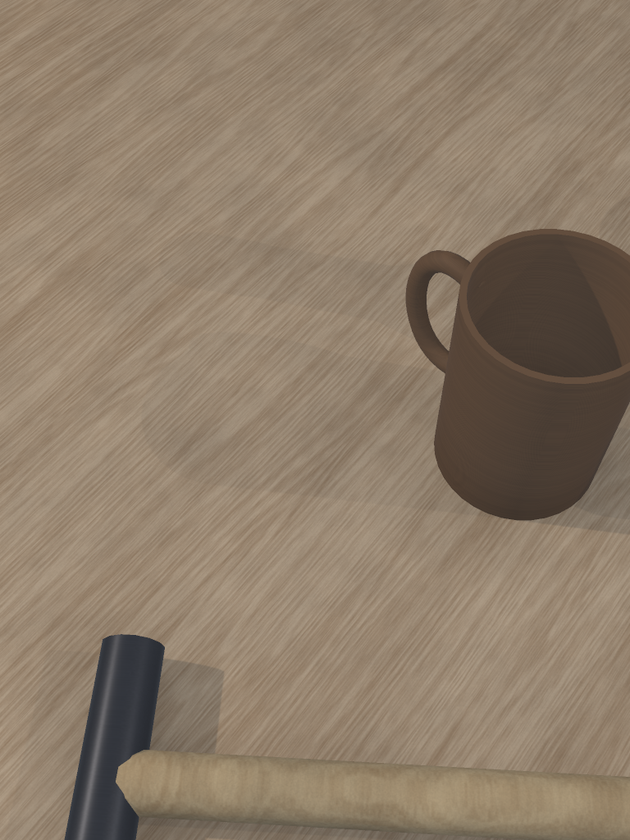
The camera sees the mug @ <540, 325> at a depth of 17 inches.
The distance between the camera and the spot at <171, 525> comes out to 17 inches.
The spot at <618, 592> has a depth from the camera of 16 inches.
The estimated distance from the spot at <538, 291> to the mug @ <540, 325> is 1 inch.
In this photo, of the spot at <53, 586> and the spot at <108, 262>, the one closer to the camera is the spot at <53, 586>.
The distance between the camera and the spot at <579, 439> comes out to 15 inches.
